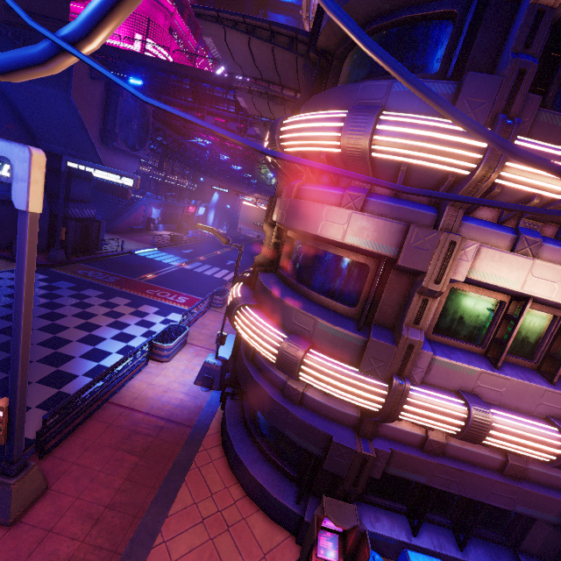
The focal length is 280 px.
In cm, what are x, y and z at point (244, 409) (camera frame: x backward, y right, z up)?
(-909, -115, -419)

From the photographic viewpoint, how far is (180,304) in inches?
745

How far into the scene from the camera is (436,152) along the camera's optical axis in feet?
15.0

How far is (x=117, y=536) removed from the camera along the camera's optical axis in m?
5.90

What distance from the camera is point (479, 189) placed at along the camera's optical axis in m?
4.71

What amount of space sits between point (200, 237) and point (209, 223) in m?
16.3

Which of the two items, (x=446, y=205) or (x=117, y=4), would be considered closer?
(x=117, y=4)

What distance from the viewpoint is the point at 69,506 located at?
620 centimetres

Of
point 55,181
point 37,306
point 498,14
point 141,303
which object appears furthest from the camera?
point 55,181

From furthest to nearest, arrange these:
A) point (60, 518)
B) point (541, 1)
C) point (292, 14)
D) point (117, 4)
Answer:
point (292, 14), point (60, 518), point (541, 1), point (117, 4)

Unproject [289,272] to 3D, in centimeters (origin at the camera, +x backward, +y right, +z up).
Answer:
(-807, 26, 24)

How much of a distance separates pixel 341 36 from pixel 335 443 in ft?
30.7

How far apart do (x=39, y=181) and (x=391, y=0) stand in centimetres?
716

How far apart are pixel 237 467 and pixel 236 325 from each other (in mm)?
4003

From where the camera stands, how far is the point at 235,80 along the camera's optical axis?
1125 inches

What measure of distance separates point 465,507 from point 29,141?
97.7ft

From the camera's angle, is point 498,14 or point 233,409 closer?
point 498,14

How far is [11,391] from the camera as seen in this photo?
533 cm

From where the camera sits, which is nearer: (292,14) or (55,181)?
(55,181)

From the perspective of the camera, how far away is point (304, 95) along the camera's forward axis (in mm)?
8242

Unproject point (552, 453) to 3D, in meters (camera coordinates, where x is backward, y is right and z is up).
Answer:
(-5.34, 5.19, -3.30)

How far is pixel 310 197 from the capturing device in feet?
21.8

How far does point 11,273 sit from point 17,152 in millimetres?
17301
